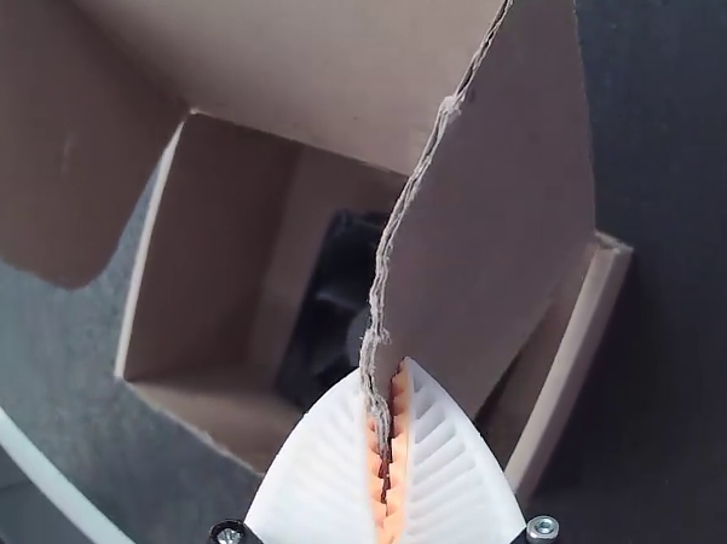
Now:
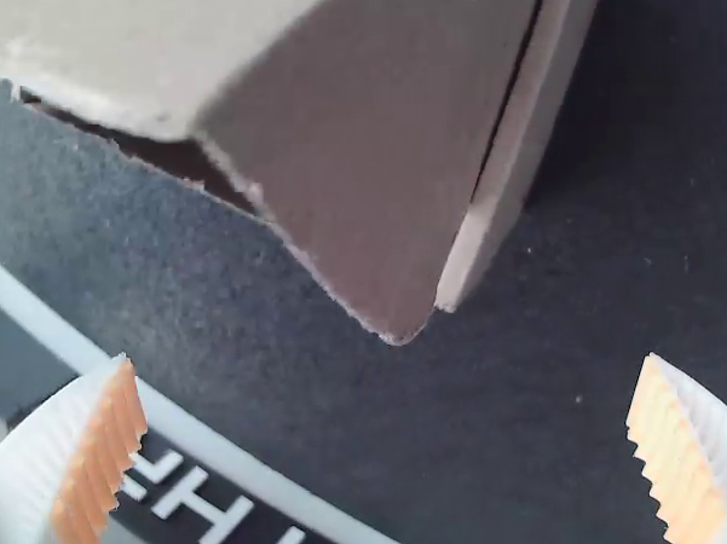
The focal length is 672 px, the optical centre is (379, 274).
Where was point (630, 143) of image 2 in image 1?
[620, 449]
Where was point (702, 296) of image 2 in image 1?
out of view
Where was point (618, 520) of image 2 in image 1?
out of view
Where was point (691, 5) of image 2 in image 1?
[677, 331]
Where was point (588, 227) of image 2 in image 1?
[583, 514]
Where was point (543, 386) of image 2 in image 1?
out of view
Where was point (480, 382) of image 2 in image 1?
out of view
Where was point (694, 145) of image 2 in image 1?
[672, 446]
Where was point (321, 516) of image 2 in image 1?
out of view
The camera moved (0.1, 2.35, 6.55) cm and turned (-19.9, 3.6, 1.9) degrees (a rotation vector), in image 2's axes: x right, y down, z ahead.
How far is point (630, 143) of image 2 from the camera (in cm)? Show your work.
Same point in image 1: (620, 449)
Lens distortion: too large to triangulate
Estimated depth: about 21.4 cm
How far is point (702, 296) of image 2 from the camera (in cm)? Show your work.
Same point in image 1: out of view, so can't triangulate
Estimated depth: about 22.3 cm
